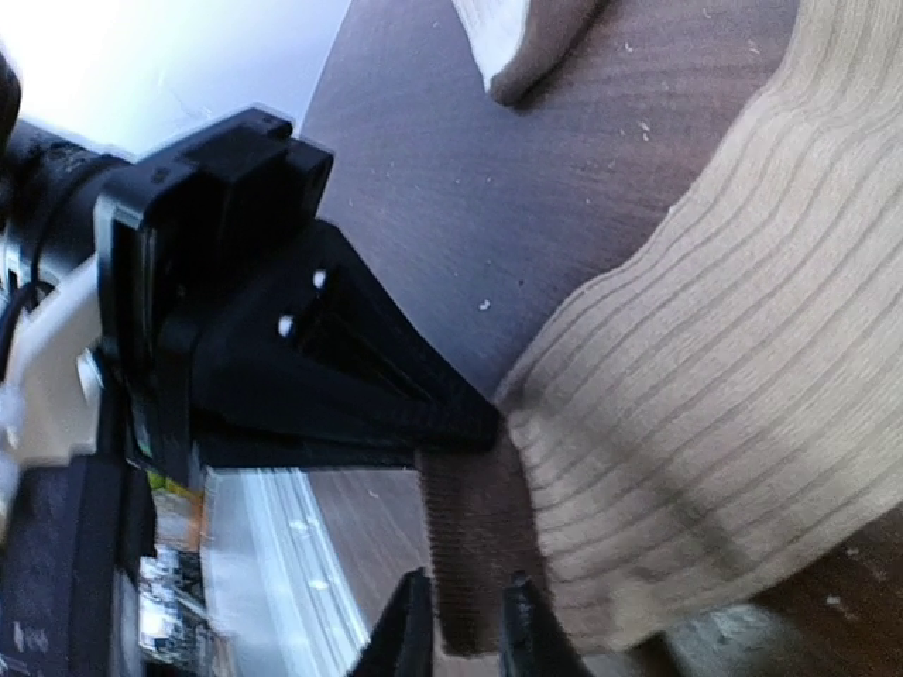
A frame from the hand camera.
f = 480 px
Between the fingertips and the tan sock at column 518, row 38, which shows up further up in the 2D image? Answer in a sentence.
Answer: The tan sock at column 518, row 38 is further up in the 2D image.
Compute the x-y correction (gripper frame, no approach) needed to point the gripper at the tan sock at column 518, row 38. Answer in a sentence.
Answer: The gripper should go 0.019 m right and 0.125 m up.
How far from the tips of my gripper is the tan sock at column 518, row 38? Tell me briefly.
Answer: 0.171 m in a straight line.
